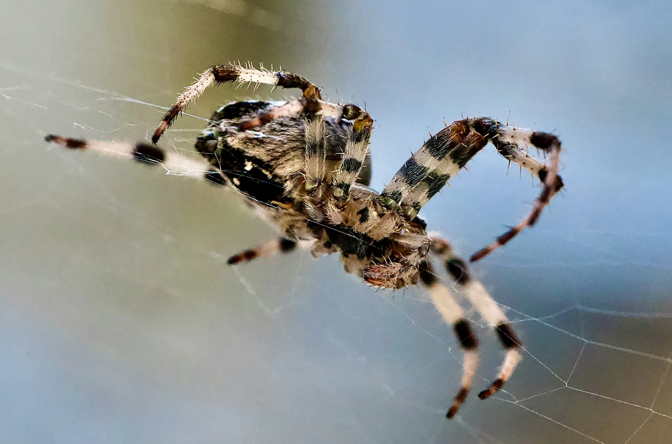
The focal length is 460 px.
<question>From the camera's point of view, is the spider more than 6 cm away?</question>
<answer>no</answer>
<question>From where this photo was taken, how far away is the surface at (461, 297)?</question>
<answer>2.9 cm</answer>
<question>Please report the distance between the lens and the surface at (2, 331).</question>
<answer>3.7 cm</answer>
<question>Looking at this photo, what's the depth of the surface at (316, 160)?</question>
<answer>2.5 cm</answer>
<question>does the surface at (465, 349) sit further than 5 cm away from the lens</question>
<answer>no</answer>
